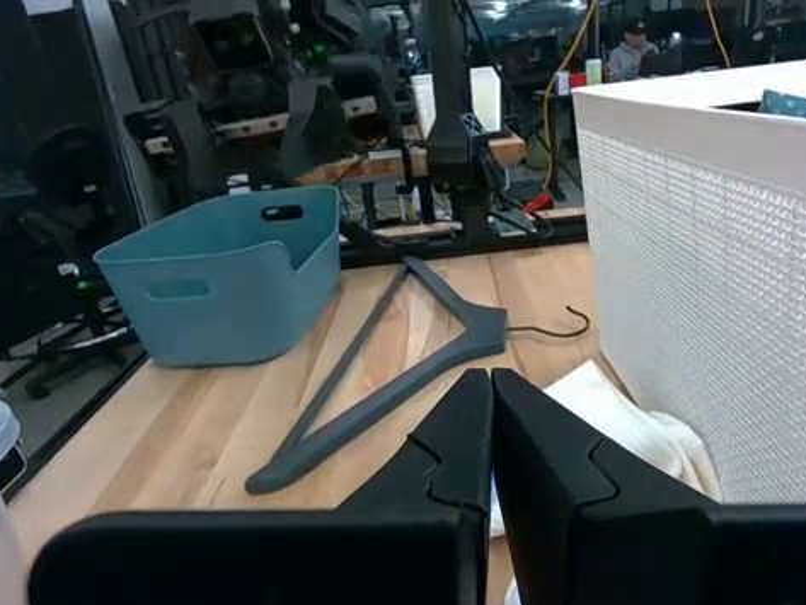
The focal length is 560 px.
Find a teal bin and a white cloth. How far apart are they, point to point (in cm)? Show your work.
Teal bin: pixel (224, 273), depth ≈ 49.1 cm
White cloth: pixel (648, 433), depth ≈ 31.5 cm
Offset across the image ≈ 33.0 cm
Depth offset = 49.1 - 31.5 = 17.6 cm
Distance = √(offset across the image² + depth offset²) = √(33.0² + 17.6²) = 37.4 cm
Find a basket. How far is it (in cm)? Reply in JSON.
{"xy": [793, 236], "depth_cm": 18.4}
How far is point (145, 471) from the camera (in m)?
0.407
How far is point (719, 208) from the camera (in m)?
0.229
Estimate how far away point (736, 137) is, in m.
0.203
